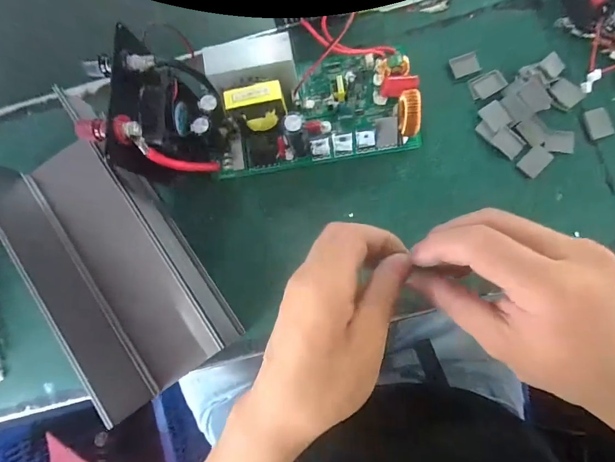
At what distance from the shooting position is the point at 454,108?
309mm

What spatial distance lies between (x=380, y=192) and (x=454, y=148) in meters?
0.075

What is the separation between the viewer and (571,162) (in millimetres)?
298

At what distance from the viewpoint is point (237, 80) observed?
0.277 meters

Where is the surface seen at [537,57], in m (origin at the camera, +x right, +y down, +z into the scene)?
(0.201, -0.151, 0.305)

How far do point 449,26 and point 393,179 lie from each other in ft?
0.490

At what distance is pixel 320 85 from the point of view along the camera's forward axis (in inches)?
12.47

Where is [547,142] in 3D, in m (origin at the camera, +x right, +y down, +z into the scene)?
(0.205, -0.075, 0.299)

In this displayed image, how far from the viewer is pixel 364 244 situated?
0.205 meters

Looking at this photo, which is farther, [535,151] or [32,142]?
[32,142]

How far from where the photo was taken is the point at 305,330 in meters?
0.189

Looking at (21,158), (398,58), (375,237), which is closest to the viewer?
(375,237)

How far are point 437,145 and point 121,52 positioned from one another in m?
0.254

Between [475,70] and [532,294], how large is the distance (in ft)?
0.765

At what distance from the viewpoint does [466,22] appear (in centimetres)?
31.6

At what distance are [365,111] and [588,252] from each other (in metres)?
0.206

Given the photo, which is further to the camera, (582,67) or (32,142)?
(32,142)

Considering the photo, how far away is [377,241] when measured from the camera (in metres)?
0.209

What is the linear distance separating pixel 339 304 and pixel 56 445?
88.0 centimetres

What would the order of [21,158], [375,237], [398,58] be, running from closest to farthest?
[375,237] < [398,58] < [21,158]

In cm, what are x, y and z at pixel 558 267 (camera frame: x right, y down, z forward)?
(11.3, 1.6, 15.7)

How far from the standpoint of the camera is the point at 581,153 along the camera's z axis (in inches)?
11.73
